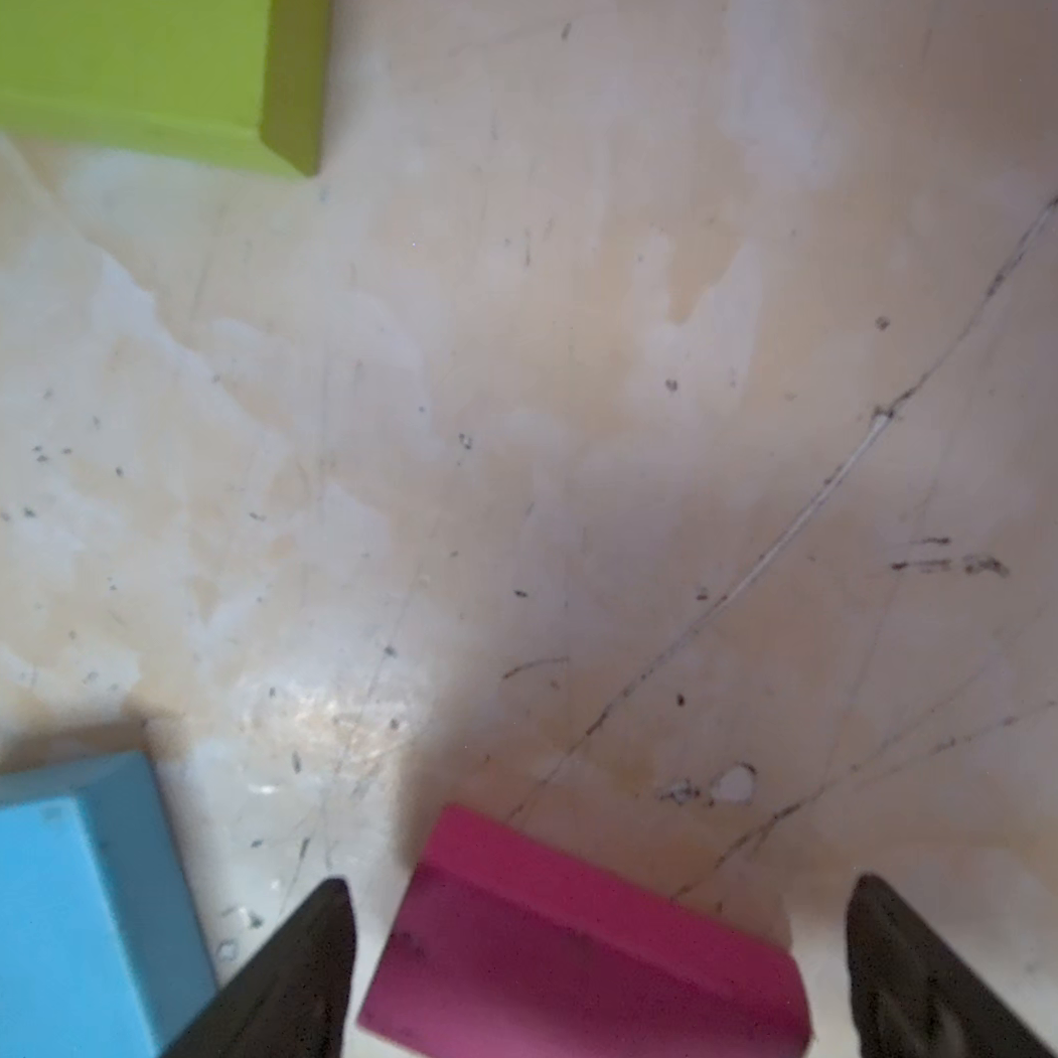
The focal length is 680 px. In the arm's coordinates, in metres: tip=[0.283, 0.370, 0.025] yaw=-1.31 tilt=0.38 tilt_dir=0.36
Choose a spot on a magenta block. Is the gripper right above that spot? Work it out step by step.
Magenta block: pixel (592, 979)
Where the gripper would land: (592, 928)
Error right in the image ≈ 0.000 m
Error up in the image ≈ -0.006 m
Image right, in the arm's axes = (cos(yaw), sin(yaw)) = (cos(-1.31), sin(-1.31)) = (0.258, -0.966)
Image up, in the arm's axes = (-sin(yaw), cos(yaw)) = (0.966, 0.258)
Move = error right × image right + error up × image up = 0.000 × (0.258, -0.966) + (-0.006) × (0.966, 0.258) = (-0.006, -0.002) m
Goal = tip + move = (0.283, 0.370) + (-0.006, -0.002) = (0.277, 0.368) m
Length of the move = √((-0.006)² + (-0.002)²) = 0.006 m
Lined up (within 0.02 m)? 0.006 < 0.02, so yes
